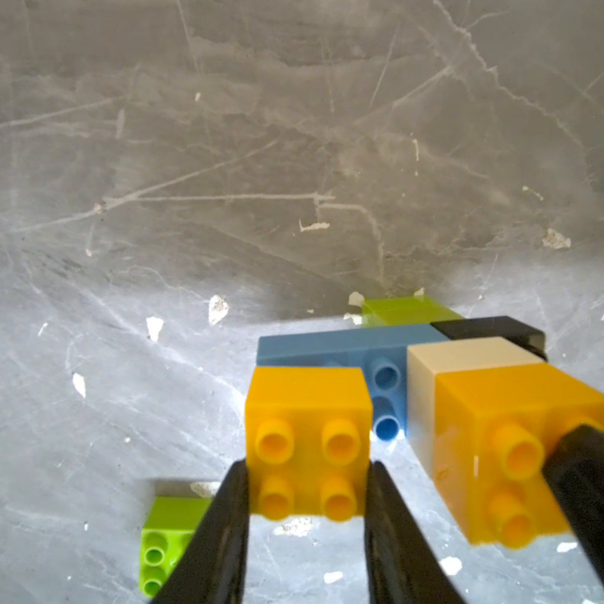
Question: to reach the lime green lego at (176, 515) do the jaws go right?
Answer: No.

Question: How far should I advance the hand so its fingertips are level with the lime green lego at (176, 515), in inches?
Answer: 1.5in.

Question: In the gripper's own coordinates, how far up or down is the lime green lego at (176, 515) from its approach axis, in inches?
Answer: Down by 3.1in.

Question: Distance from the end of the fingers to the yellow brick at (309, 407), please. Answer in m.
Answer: 0.027m.

